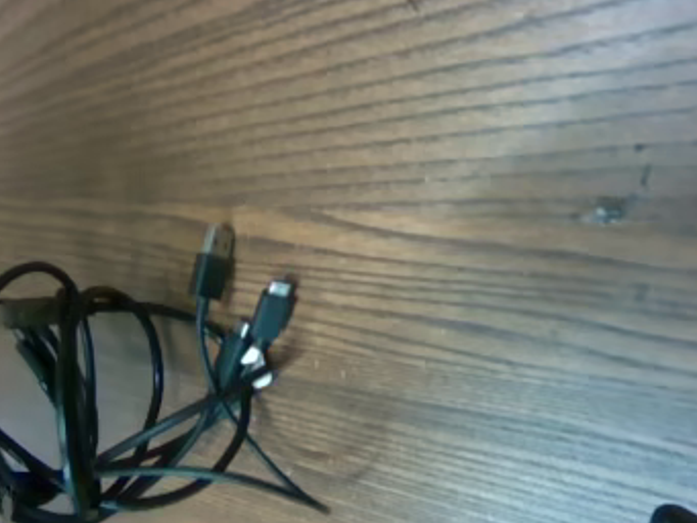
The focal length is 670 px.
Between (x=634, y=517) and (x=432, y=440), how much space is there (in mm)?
75

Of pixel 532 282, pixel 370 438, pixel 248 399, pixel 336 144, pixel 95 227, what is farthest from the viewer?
pixel 95 227

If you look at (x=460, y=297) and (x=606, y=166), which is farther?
(x=460, y=297)

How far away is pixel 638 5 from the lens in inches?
7.80

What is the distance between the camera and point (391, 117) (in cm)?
24.0

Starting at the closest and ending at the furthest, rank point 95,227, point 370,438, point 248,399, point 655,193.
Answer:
point 655,193 < point 370,438 < point 248,399 < point 95,227

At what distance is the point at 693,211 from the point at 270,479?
209 mm

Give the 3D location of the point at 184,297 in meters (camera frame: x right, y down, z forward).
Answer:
(-0.076, 0.017, 0.305)

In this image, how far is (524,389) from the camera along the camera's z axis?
23.8 cm

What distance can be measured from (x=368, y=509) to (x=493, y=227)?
135 mm

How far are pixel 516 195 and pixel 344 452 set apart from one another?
0.431 ft

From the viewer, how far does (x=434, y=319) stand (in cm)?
24.9

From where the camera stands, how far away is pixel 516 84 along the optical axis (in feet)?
0.716

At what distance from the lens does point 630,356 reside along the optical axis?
218 mm

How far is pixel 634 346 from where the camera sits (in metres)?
0.217

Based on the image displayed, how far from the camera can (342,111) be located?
0.249 metres

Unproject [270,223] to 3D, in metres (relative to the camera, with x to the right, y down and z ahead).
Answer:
(-0.032, -0.015, 0.274)

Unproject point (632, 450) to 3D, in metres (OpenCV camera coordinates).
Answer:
(0.096, 0.064, 0.224)

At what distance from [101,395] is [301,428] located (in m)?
0.128

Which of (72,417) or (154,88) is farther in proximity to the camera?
(154,88)

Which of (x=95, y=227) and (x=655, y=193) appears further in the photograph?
(x=95, y=227)

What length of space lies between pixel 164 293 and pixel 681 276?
0.216m

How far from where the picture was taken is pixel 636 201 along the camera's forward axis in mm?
209
